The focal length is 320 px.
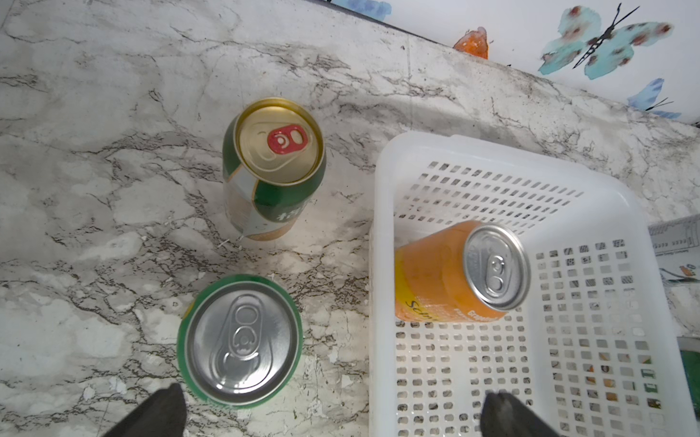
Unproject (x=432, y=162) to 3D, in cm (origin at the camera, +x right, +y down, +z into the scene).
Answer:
(6.2, -3.9, 25.1)

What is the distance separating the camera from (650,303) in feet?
0.909

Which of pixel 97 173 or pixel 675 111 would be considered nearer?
pixel 97 173

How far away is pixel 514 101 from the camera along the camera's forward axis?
44.9 cm

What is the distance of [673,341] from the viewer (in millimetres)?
268

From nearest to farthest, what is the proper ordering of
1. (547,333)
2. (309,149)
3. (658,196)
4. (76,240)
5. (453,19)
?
(309,149) → (76,240) → (547,333) → (453,19) → (658,196)

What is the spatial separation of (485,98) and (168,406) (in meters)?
0.453

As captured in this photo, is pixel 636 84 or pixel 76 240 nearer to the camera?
pixel 76 240

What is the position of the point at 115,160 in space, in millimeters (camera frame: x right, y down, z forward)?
(-193, -45, 255)

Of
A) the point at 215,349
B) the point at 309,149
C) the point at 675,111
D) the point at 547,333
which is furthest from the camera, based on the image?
the point at 675,111

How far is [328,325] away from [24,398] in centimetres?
21.3

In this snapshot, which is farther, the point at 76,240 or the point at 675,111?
the point at 675,111

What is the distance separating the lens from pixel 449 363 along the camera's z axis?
311 millimetres

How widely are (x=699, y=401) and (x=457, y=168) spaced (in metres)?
0.257

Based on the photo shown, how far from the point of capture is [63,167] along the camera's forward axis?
0.240 meters

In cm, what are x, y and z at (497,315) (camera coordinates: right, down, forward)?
(9.2, 5.7, 20.8)

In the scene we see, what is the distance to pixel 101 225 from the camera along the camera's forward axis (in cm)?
23.9

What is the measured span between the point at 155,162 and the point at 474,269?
0.855ft

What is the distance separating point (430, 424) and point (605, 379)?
15.8cm

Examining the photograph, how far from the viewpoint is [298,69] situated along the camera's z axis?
341mm

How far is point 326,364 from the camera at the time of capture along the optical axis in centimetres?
27.2

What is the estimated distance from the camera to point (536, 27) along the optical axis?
1.401 ft

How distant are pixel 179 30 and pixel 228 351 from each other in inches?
11.64
